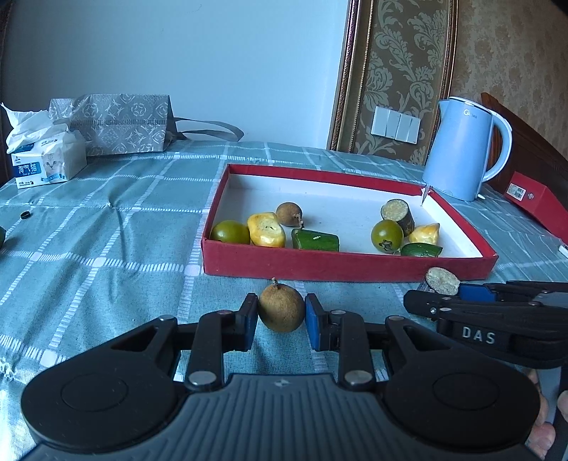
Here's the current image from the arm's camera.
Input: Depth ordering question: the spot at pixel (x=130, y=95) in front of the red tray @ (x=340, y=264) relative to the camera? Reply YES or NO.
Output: NO
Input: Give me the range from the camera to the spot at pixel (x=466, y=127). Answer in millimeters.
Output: Looks like 447 millimeters.
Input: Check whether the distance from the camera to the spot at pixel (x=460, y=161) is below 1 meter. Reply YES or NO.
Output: YES
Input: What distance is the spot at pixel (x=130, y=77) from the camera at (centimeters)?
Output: The spot at pixel (x=130, y=77) sits about 58.6 centimeters away.
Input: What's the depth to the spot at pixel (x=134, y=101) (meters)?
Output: Approximately 0.406 meters.
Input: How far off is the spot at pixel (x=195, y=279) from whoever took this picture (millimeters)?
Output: Roughly 202 millimeters.
